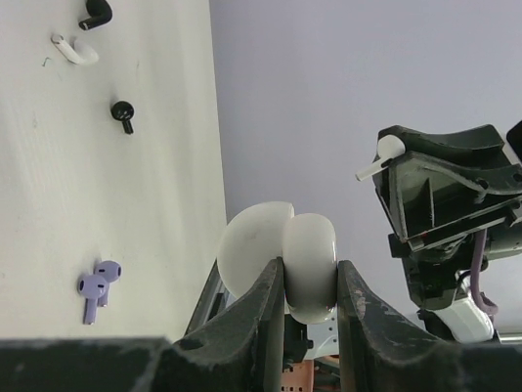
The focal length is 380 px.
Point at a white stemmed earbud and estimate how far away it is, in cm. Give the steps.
Pixel: (81, 54)
Edge pixels: (52, 37), (95, 63)
Apparent size = sqrt((95 - 52)^2 + (63 - 37)^2) = 50 px
True size ≈ 3.0 cm
Distance = focal length * true size / apparent size = 380 * 3.0 / 50 = 22.8 cm
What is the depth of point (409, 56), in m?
0.752
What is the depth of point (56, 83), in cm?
22.0
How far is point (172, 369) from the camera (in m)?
0.037
